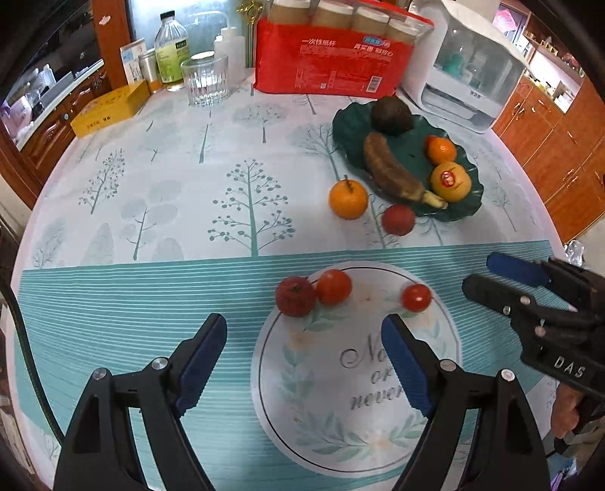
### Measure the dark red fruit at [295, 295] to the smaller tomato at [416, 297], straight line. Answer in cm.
around 10.6cm

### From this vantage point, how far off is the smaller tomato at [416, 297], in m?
around 0.184m

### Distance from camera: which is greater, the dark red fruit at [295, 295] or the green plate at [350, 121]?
the green plate

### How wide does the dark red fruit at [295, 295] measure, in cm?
around 3.3cm

